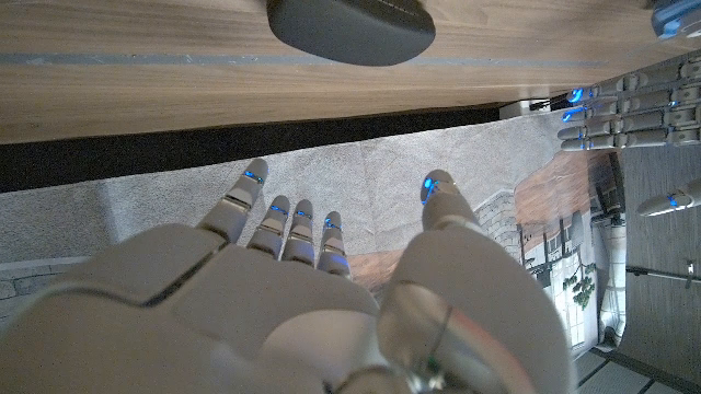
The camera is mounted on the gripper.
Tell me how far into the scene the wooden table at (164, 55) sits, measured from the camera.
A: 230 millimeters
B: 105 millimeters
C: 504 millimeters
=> A
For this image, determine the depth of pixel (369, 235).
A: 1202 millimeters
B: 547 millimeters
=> B
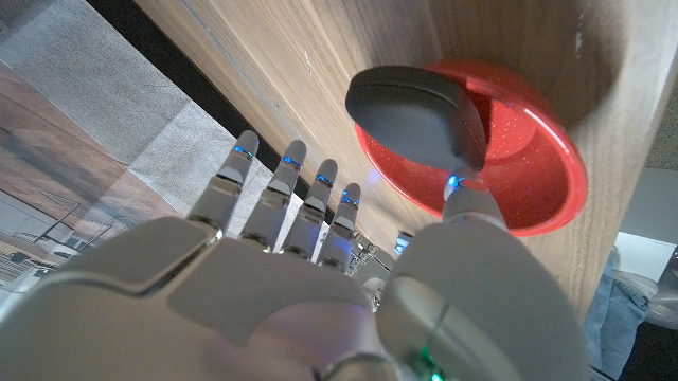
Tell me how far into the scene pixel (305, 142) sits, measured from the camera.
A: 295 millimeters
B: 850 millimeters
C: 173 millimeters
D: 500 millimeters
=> D
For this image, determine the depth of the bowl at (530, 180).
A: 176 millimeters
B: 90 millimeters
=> A
